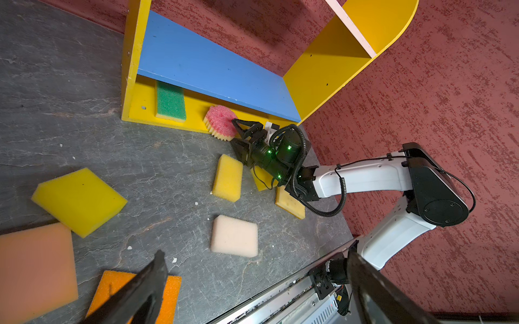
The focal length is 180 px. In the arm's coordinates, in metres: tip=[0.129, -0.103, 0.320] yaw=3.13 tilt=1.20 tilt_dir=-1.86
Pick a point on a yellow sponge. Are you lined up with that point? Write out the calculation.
Yellow sponge: at (76, 197)
Spot straight below the gripper: (141, 296)
Gap right in the picture ~ -0.131 m
Gap up in the picture ~ 0.108 m
Picture right, in the arm's axes = (cos(yaw), sin(yaw)) = (cos(3.13), sin(3.13)) = (-1.000, 0.012)
Picture up, in the arm's axes = (-sin(yaw), cos(yaw)) = (-0.012, -1.000)
Move = gap right * picture right + gap up * picture up = -0.131 * (-1.000, 0.012) + 0.108 * (-0.012, -1.000) = (0.130, -0.110) m
Target = tip + move = (0.129, -0.103) + (0.130, -0.110) = (0.259, -0.213) m
Length of the move = sqrt(0.130**2 + (-0.110)**2) = 0.170 m
Lined up (within 0.02 m)? 0.170 >= 0.02, so no
